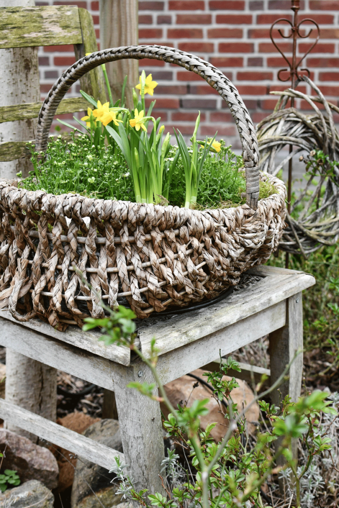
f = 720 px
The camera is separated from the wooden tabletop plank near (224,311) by 121.3 centimeters.
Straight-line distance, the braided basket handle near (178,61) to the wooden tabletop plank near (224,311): 42.0 centimeters.
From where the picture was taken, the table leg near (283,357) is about 142.8 centimeters away.
